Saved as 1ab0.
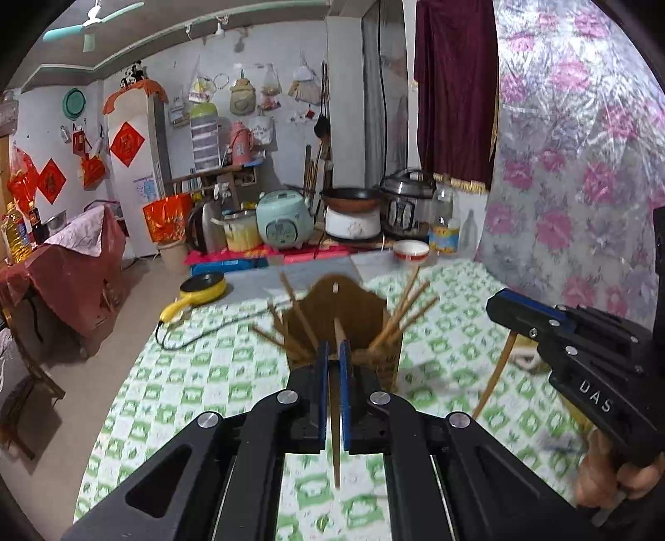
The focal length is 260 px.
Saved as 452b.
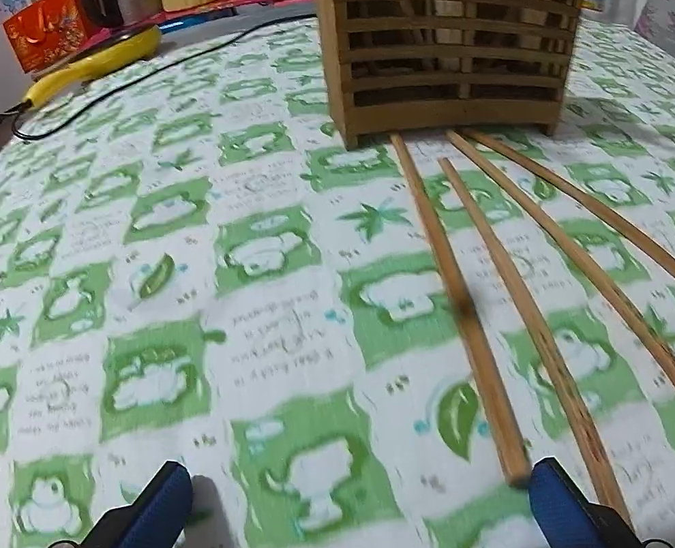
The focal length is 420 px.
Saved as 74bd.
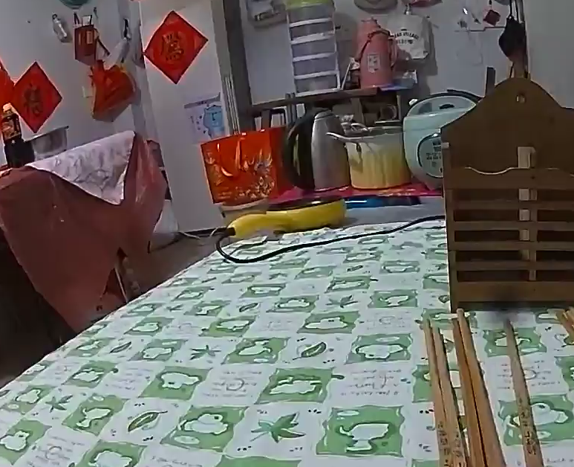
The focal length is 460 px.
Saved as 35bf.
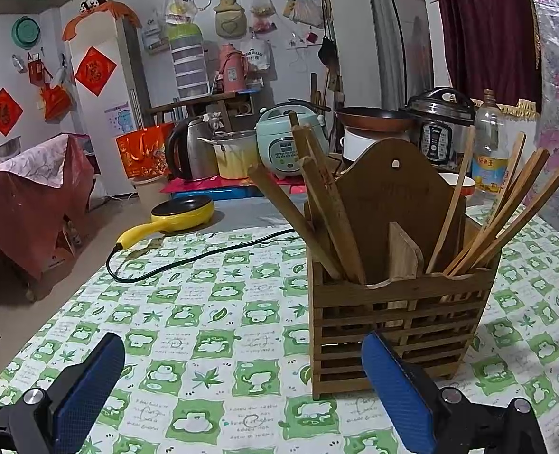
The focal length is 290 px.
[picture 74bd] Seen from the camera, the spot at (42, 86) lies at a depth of 247.6 centimeters.
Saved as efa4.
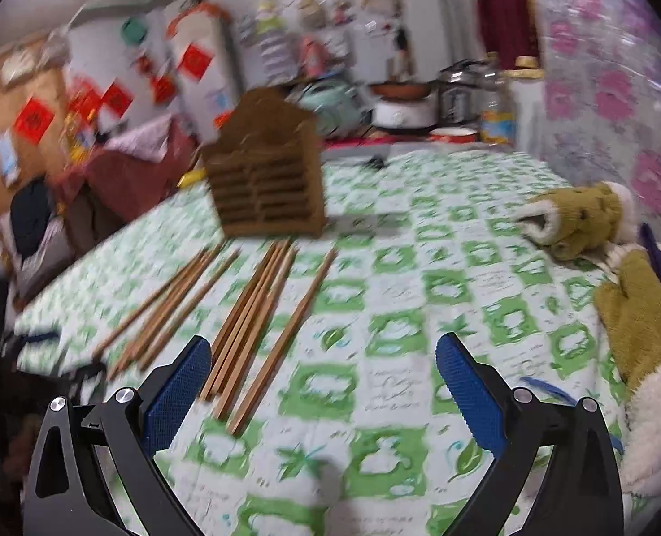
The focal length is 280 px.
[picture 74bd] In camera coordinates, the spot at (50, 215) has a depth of 149.4 centimeters.
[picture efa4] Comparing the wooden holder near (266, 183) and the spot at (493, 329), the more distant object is the wooden holder near (266, 183).
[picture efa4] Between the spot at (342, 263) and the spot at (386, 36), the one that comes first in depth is the spot at (342, 263).
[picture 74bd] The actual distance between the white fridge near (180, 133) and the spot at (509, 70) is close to 191.3 centimeters.
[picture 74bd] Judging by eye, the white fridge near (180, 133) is 271.7 centimeters from the camera.
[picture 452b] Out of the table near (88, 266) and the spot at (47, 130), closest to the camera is the table near (88, 266).
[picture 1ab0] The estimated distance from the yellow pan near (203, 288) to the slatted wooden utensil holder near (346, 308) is 52.2 centimeters.
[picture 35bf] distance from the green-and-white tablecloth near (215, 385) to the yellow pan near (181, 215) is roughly 43.9 centimeters
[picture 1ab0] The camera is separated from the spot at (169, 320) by 54.4 centimeters.
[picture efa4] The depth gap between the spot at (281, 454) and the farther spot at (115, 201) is 112.5 centimeters.
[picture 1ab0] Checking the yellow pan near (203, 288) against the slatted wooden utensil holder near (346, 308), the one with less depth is the slatted wooden utensil holder.
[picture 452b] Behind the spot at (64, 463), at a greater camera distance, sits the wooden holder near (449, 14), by 7.0 centimeters.
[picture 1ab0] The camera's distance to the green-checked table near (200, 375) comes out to 41.3 centimeters.
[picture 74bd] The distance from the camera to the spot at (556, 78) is 201.7 centimeters.
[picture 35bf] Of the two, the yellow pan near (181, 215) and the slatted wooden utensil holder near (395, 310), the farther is the yellow pan.
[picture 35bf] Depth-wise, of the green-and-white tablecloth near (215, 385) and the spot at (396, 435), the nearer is the spot at (396, 435).
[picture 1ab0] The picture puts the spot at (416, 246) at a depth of 81.9 centimeters.
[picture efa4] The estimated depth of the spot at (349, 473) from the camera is 11.3 centimeters.
